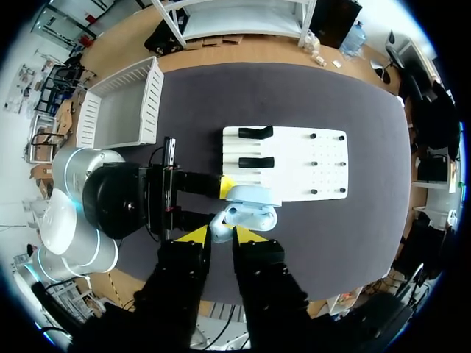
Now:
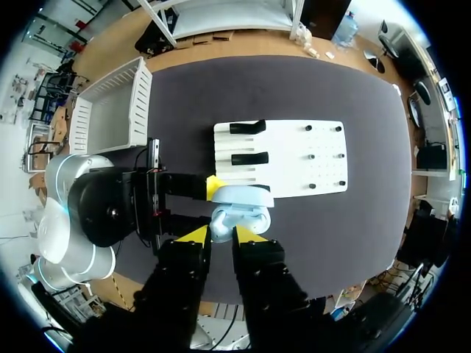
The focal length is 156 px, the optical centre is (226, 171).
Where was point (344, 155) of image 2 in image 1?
[345, 163]
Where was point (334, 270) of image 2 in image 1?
[331, 274]
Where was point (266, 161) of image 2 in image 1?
[272, 165]
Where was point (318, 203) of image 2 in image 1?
[319, 208]
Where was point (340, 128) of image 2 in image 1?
[343, 137]
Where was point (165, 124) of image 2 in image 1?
[175, 124]
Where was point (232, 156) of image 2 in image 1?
[240, 159]
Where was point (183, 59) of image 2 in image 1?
[194, 62]
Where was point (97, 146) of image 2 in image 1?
[104, 141]
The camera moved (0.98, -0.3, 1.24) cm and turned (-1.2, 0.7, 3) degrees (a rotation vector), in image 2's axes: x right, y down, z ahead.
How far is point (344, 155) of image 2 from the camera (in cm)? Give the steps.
Match in image 1: (345, 163)
Lens distortion: too large to triangulate
Estimated depth ≈ 26.8 cm
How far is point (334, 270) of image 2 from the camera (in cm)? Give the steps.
Match in image 1: (331, 274)
Lens distortion: too large to triangulate
Estimated depth ≈ 28.5 cm
